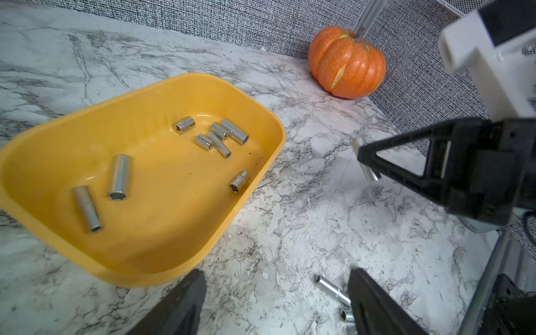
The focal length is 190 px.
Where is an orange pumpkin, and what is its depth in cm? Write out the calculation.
Pixel: (347, 62)
Endpoints: (312, 41), (377, 86)
Size in the image = sqrt((377 - 312)^2 + (86 - 41)^2) = 79 px
True size: about 20.2 cm
Distance = focal length * true size / size in the image = 190 * 20.2 / 79 = 48.6 cm
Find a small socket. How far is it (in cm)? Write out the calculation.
Pixel: (239, 183)
Endpoints: (231, 191), (247, 174)
Size in the image = sqrt((247 - 231)^2 + (191 - 174)^2) = 23 px
True size: about 3.1 cm
Distance = focal length * true size / size in the image = 190 * 3.1 / 23 = 25.6 cm
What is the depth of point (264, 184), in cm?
27.2
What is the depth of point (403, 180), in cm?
16.9
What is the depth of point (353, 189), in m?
0.34
